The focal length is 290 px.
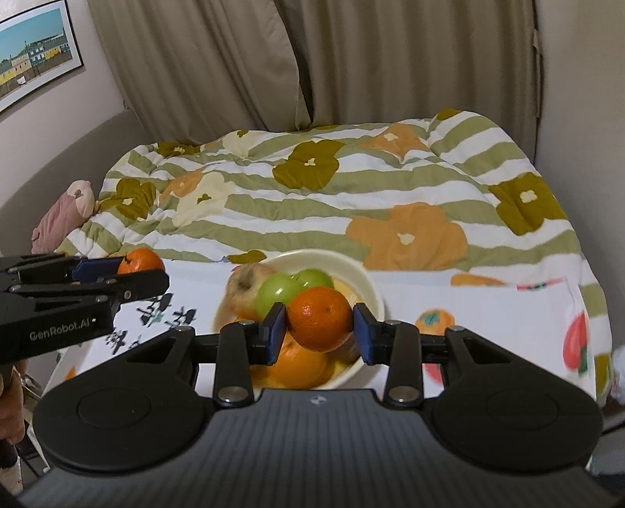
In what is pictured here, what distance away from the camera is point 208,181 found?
105.4 centimetres

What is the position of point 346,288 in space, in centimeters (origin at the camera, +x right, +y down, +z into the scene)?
(3.7, 6.0, 35.5)

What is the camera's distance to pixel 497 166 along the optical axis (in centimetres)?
76.0

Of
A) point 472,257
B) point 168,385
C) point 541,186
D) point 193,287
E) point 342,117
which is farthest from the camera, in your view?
point 342,117

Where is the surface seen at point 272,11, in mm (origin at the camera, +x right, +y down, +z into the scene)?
(-168, -871, 849)

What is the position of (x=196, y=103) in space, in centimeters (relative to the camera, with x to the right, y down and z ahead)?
(-65.9, -75.0, 138.0)

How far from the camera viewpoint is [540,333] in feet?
0.804

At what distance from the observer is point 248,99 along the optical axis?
50.65 inches

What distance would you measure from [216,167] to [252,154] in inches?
6.83

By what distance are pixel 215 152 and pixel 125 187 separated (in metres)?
0.493

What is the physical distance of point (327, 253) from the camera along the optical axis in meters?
0.371

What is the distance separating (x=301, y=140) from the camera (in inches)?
42.82

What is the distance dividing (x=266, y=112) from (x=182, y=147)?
59.8 cm

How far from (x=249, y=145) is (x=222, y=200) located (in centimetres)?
41.8

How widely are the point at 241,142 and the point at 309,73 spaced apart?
44.2 centimetres

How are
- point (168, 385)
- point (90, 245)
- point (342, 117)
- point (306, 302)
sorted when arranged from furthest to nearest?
1. point (342, 117)
2. point (90, 245)
3. point (306, 302)
4. point (168, 385)

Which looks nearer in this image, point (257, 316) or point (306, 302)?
point (306, 302)

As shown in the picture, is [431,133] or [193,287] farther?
[431,133]

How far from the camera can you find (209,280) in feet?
1.414

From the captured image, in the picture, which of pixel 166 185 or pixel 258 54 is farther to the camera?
pixel 166 185

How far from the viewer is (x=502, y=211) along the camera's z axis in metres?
0.631

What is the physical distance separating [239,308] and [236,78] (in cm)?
128.4

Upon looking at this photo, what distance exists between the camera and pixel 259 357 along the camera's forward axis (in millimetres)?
93
